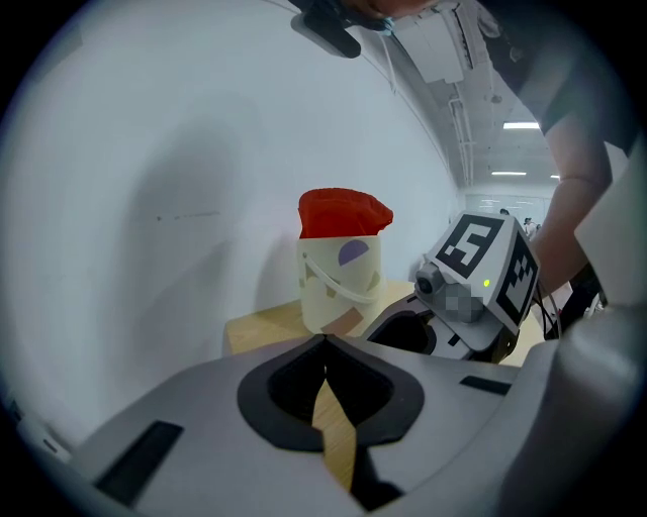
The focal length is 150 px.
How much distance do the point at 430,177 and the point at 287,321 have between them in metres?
1.874

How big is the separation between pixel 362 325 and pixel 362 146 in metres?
0.717

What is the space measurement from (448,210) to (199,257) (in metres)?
3.319

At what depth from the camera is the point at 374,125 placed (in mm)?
638

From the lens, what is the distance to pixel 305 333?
29.6 centimetres

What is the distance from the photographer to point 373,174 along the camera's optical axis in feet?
2.164

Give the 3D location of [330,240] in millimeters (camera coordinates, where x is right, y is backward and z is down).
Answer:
(9, -241, -29)

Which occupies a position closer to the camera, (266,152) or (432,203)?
(266,152)

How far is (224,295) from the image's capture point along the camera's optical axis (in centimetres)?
32.5

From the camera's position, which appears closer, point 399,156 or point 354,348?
point 354,348

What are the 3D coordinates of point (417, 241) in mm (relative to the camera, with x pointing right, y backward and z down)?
(757, -1132, -141)

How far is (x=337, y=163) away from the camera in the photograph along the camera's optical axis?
50.9 centimetres

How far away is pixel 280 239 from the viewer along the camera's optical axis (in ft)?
1.338

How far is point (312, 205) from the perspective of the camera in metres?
0.242

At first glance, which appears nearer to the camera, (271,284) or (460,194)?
(271,284)

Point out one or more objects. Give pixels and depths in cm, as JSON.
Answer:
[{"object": "cream bucket", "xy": [339, 283], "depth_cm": 25.1}]

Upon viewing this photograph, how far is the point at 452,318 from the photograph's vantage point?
0.106 meters

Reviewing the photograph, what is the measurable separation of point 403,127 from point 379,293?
134.3 centimetres
